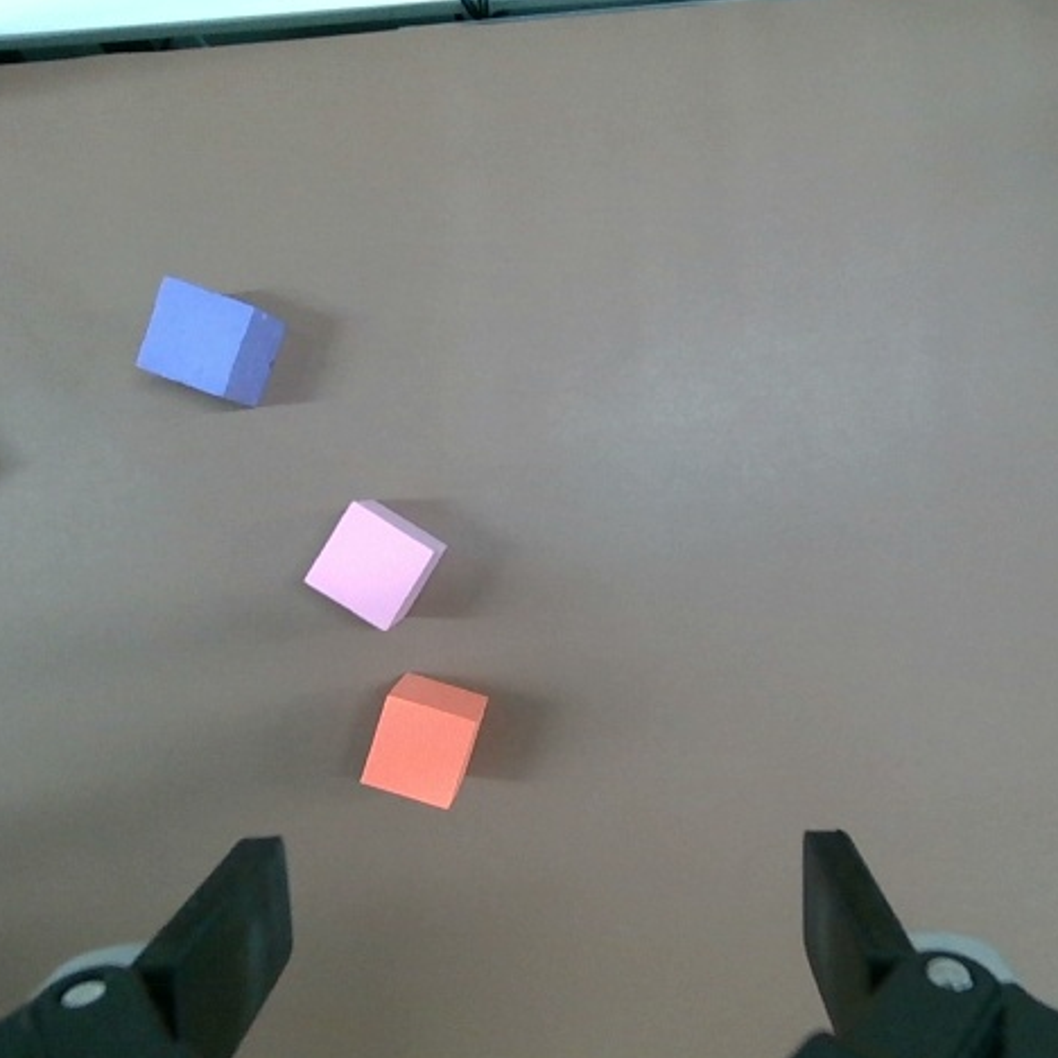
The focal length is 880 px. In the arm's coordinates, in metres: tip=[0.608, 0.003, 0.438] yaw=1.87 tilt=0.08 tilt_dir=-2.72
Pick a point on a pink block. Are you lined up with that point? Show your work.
Pink block: pixel (378, 557)
Where the gripper would land: (591, 589)
Error right in the image: about -0.130 m
Error up in the image: about 0.029 m
Image right, in the arm's axes = (cos(yaw), sin(yaw)) = (cos(1.87), sin(1.87)) = (-0.295, 0.956)
Image up, in the arm's axes = (-sin(yaw), cos(yaw)) = (-0.956, -0.295)
Move = error right * image right + error up * image up = -0.130 * (-0.295, 0.956) + 0.029 * (-0.956, -0.295) = (0.011, -0.133) m
Goal = tip + move = (0.608, 0.003) + (0.011, -0.133) = (0.619, -0.130) m
Length of the move = sqrt(0.011^2 + (-0.133)^2) = 0.133 m
Lined up (within 0.02 m)? 0.133 >= 0.02, so no
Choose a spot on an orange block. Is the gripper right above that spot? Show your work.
Orange block: pixel (428, 726)
Where the gripper would land: (591, 589)
Error right in the image: about -0.103 m
Error up in the image: about -0.079 m
Image right, in the arm's axes = (cos(yaw), sin(yaw)) = (cos(1.87), sin(1.87)) = (-0.295, 0.956)
Image up, in the arm's axes = (-sin(yaw), cos(yaw)) = (-0.956, -0.295)
Move = error right * image right + error up * image up = -0.103 * (-0.295, 0.956) + (-0.079) * (-0.956, -0.295) = (0.106, -0.075) m
Goal = tip + move = (0.608, 0.003) + (0.106, -0.075) = (0.714, -0.072) m
Length of the move = sqrt(0.106^2 + (-0.075)^2) = 0.130 m
Lined up (within 0.02 m)? 0.130 >= 0.02, so no
